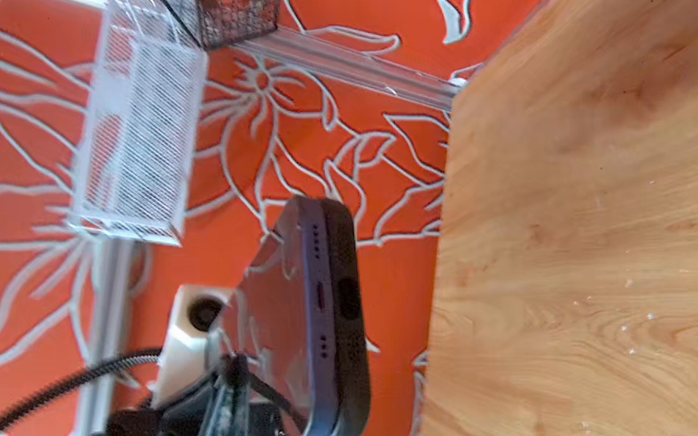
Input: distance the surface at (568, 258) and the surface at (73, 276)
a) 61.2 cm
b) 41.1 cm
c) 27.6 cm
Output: a
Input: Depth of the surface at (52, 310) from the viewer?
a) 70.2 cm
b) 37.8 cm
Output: a
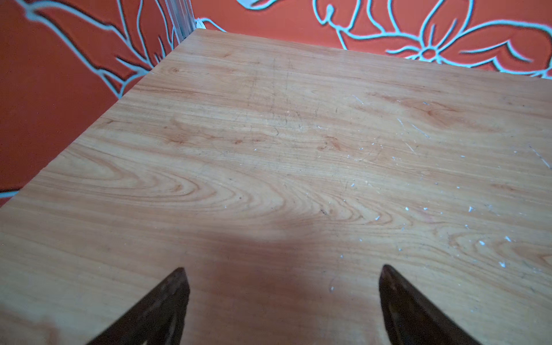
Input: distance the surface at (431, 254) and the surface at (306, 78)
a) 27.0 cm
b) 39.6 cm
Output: a
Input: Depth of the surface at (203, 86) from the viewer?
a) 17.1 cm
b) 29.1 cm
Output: b
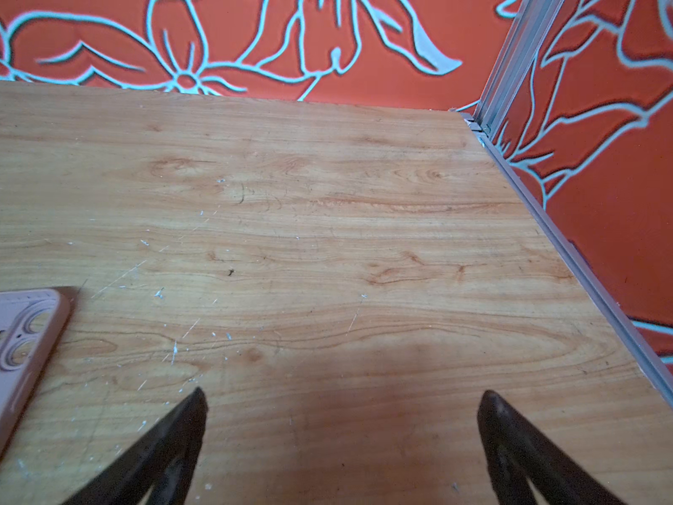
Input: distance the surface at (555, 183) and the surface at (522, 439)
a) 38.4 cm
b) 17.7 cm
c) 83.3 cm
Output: a
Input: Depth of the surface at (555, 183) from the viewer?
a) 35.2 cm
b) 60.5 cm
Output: a
